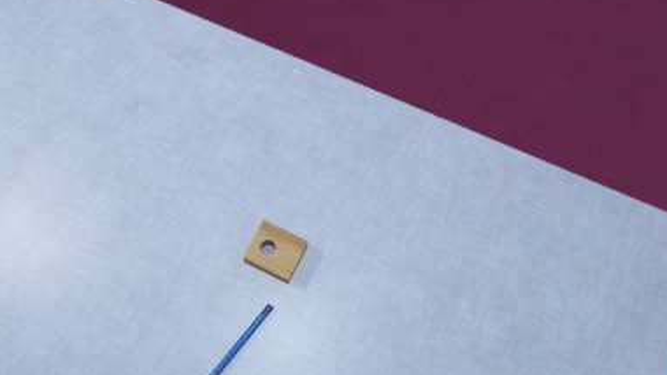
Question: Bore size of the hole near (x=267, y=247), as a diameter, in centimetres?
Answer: 2.1

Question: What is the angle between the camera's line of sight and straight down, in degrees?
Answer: 17

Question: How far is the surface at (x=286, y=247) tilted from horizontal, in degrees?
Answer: 0

